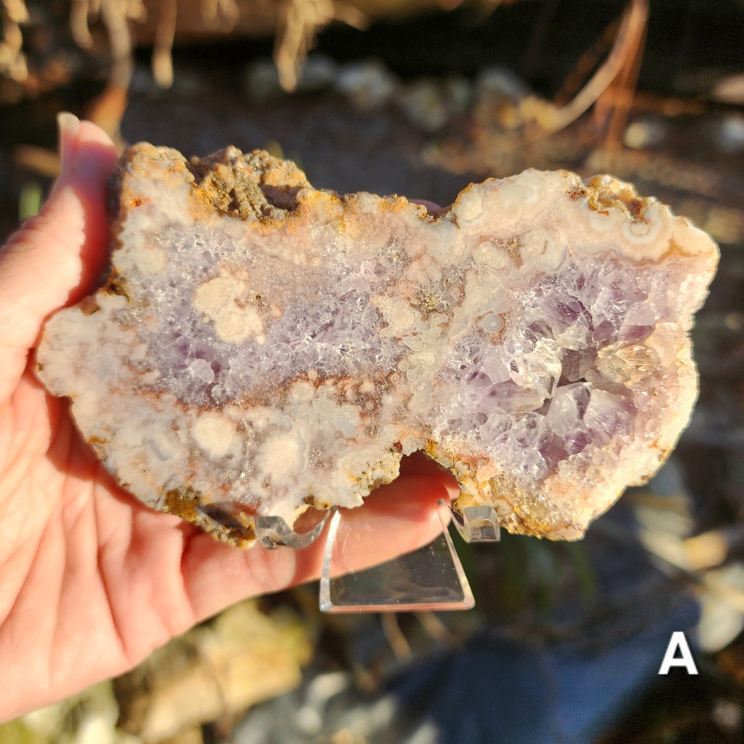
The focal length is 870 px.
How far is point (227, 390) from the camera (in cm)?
17.7
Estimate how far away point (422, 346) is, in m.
0.178
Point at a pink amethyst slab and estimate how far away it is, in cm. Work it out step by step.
Location: (382, 341)
Edge pixels: (43, 341), (689, 341)
Apparent size = 689 - 43 = 646 px
Real size ≈ 13.1 cm
Distance from the camera = focal length × real size / apparent size = 870 × 13.1 / 646 = 17.6 cm
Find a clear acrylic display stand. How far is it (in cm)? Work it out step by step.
Location: (394, 575)
Edge pixels: (264, 546), (494, 541)
Apparent size = √((494 - 264)² + (546 - 541)²) = 230 px
Real size ≈ 5.4 cm
Distance from the camera = focal length × real size / apparent size = 870 × 5.4 / 230 = 20.4 cm
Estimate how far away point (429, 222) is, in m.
0.175
